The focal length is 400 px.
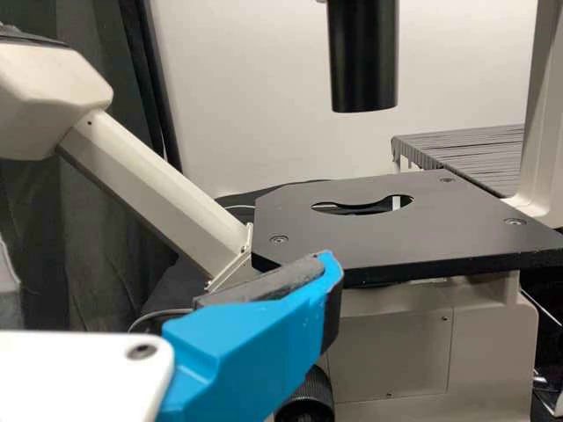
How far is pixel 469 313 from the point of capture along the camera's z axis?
25.2 centimetres
